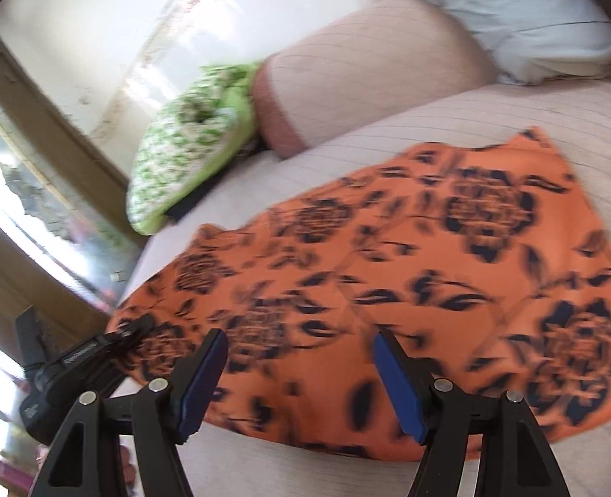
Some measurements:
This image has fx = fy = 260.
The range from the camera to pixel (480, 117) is 25.9 cm.
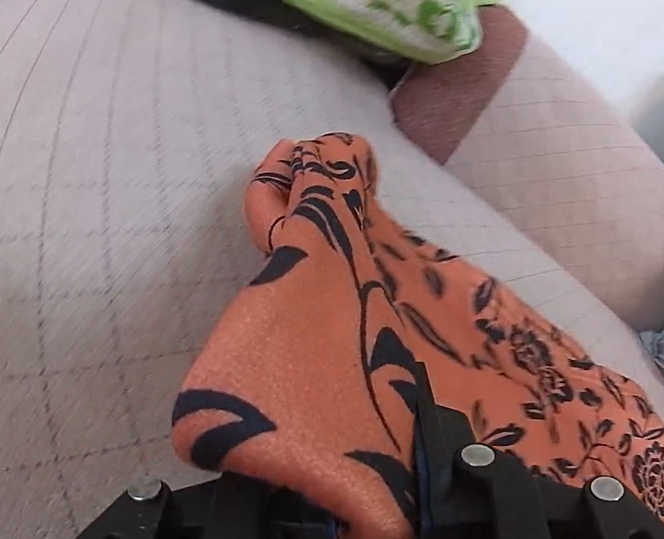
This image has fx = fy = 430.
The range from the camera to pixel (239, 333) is 8.7 cm.
